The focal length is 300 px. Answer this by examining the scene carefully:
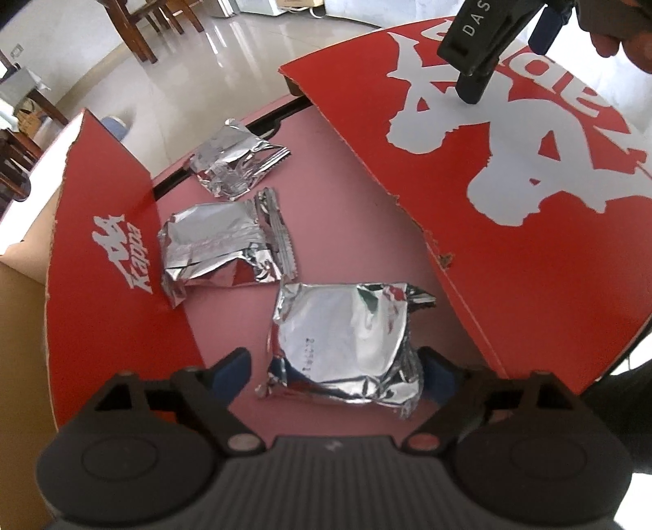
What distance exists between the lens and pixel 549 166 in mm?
140

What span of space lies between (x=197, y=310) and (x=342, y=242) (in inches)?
4.48

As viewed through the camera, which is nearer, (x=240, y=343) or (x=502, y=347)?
(x=502, y=347)

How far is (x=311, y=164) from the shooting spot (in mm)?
231

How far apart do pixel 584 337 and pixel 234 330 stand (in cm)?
20.2

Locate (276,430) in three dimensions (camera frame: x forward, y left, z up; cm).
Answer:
(16.1, 3.3, -8.8)

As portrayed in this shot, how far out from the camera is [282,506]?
4.1cm

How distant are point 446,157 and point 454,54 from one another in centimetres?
6.3

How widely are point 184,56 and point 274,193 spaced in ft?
5.370

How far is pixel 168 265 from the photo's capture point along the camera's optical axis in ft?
0.607

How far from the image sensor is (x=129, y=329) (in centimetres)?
13.1

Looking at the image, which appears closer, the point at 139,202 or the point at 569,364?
the point at 569,364

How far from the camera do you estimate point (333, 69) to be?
0.706ft

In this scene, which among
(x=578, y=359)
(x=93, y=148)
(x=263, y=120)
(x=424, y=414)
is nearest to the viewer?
(x=578, y=359)

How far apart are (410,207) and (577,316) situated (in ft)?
0.332

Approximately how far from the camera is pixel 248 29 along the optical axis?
108.1 cm

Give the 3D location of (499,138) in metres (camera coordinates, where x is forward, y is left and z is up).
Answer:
(0.154, -0.104, 0.089)

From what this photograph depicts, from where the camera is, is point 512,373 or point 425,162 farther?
point 425,162

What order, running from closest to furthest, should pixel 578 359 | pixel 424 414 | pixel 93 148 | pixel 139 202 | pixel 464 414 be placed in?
pixel 464 414 < pixel 578 359 < pixel 424 414 < pixel 93 148 < pixel 139 202

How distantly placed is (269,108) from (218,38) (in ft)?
4.888

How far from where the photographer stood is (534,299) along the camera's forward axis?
116 mm

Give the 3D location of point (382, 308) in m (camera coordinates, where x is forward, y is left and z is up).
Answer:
(0.135, -0.022, -0.013)

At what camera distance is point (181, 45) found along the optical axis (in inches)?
51.01
